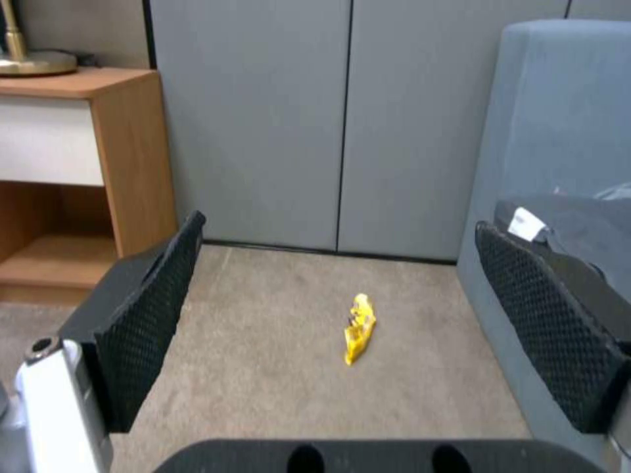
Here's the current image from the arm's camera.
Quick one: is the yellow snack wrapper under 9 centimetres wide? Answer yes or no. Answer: yes
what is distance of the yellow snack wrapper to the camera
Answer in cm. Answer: 77.6 centimetres
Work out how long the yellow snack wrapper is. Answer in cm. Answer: 17.5 centimetres
